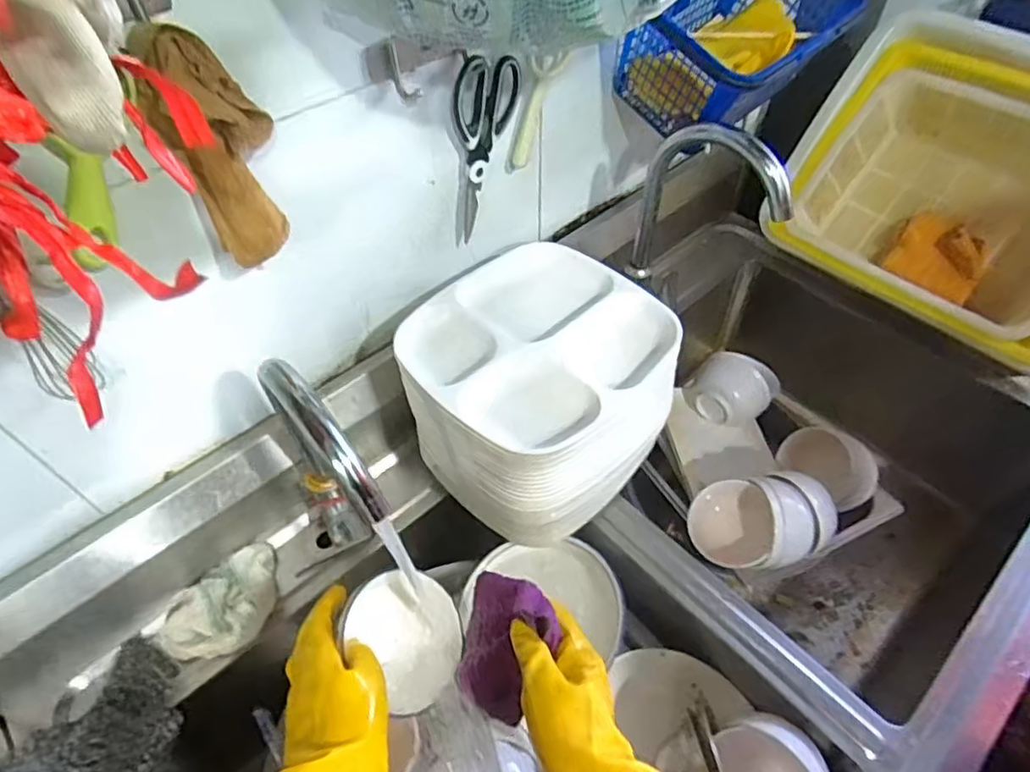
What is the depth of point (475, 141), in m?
0.643
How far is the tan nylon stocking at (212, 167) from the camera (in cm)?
44.5
